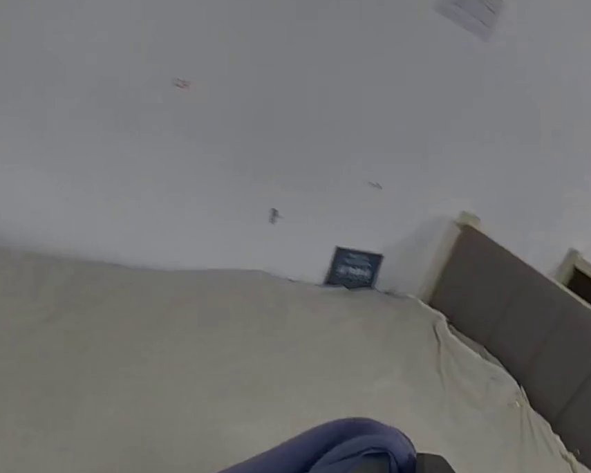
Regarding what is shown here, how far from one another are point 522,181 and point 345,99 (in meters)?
0.777

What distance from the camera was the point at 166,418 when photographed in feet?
1.885

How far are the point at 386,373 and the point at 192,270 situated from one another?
1.932ft

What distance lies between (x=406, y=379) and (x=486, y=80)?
0.951 metres

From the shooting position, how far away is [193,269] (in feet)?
3.624

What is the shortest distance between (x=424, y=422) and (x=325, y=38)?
0.944 meters

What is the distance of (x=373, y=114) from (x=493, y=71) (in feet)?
1.446

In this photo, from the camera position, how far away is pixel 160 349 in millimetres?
731

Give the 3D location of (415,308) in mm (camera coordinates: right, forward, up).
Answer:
(374, 1172, -226)

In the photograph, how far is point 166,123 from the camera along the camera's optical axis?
0.944 metres

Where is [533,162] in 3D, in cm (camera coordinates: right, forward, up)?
(87.2, 127.3, 30.6)

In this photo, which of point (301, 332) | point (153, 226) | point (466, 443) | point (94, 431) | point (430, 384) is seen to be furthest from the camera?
point (153, 226)

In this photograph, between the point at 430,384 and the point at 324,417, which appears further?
the point at 430,384

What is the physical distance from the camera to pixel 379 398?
2.430 feet

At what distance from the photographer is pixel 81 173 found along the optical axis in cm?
92.8

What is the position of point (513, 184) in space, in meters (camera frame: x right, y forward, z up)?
(0.794, 1.294, 0.213)

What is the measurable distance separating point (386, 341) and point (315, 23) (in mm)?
845

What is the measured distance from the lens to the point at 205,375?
699mm

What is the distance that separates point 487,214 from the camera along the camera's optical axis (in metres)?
1.318

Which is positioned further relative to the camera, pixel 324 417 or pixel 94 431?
pixel 324 417

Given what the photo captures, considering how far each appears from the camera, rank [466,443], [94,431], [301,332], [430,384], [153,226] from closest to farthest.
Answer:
1. [94,431]
2. [466,443]
3. [430,384]
4. [301,332]
5. [153,226]

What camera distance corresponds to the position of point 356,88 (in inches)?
40.39

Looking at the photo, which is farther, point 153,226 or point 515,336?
point 153,226
